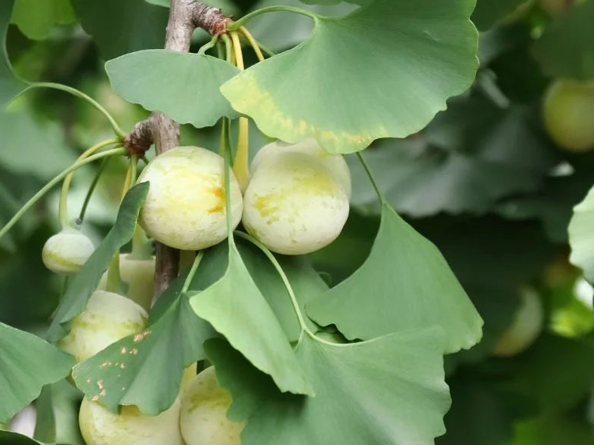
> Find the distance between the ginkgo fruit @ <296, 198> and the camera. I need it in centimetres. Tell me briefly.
Somewhere near 43.4 centimetres.
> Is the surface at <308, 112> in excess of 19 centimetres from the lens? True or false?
true
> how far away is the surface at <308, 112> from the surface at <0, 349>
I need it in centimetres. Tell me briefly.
roughly 9.4 centimetres
